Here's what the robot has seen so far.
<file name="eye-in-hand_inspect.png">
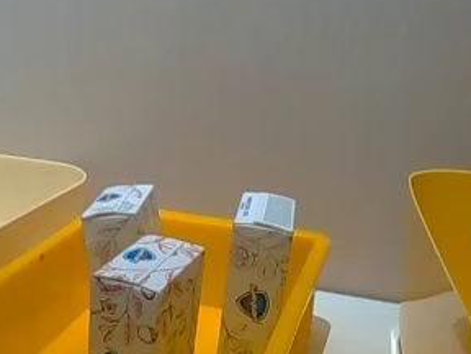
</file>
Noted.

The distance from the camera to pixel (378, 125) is 492 millimeters.
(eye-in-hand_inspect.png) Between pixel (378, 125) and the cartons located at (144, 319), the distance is 271 millimeters.
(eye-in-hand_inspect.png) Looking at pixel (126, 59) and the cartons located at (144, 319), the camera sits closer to the cartons located at (144, 319).
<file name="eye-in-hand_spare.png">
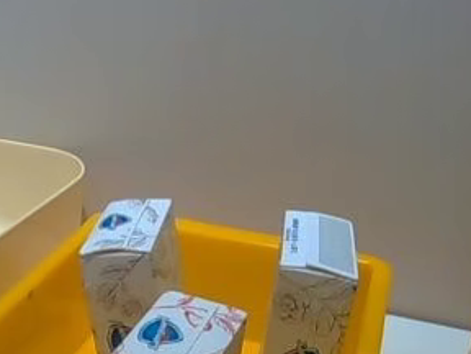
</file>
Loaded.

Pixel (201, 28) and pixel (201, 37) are 5 millimeters apart.
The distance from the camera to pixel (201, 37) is 420 millimeters.
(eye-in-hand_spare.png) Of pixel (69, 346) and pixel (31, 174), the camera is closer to pixel (69, 346).
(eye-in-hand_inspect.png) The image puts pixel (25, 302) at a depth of 382 millimeters.
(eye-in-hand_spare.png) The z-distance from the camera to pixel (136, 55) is 436 millimeters.
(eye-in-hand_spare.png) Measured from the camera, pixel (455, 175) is 406 millimeters away.
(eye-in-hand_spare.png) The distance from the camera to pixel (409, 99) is 398 millimeters.
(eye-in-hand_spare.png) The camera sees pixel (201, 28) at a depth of 418 millimeters.
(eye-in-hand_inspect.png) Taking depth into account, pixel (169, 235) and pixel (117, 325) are 188 millimeters apart.
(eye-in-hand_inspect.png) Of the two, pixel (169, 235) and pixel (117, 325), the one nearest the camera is pixel (117, 325).
